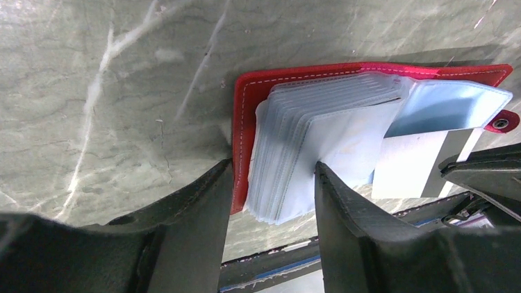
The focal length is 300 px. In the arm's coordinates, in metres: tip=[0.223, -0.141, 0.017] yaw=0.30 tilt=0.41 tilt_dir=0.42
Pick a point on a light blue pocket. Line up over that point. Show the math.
Light blue pocket: at (450, 103)
Going straight down, the gripper lands at: (273, 166)
Error right in the image ~ 0.098 m
Error up in the image ~ 0.015 m
Image right, in the arm's axes = (cos(yaw), sin(yaw)) = (cos(0.30), sin(0.30)) = (0.955, 0.296)
Image up, in the arm's axes = (-sin(yaw), cos(yaw)) = (-0.296, 0.955)
Move = error right * image right + error up * image up = 0.098 * (0.955, 0.296) + 0.015 * (-0.296, 0.955) = (0.089, 0.043) m
New position = tip + move = (0.223, -0.141) + (0.089, 0.043) = (0.312, -0.098) m
Distance to move = sqrt(0.089**2 + 0.043**2) = 0.099 m
Lined up before moving (within 0.02 m)? 0.099 >= 0.02, so no
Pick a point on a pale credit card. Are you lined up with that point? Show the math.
Pale credit card: at (409, 167)
Going straight down, the gripper lands at: (273, 166)
Error right in the image ~ 0.086 m
Error up in the image ~ -0.033 m
Image right, in the arm's axes = (cos(yaw), sin(yaw)) = (cos(0.30), sin(0.30)) = (0.955, 0.296)
Image up, in the arm's axes = (-sin(yaw), cos(yaw)) = (-0.296, 0.955)
Move = error right * image right + error up * image up = 0.086 * (0.955, 0.296) + (-0.033) * (-0.296, 0.955) = (0.092, -0.006) m
New position = tip + move = (0.223, -0.141) + (0.092, -0.006) = (0.315, -0.147) m
Distance to move = sqrt(0.092**2 + (-0.006)**2) = 0.092 m
Lined up (within 0.02 m)? 0.092 >= 0.02, so no
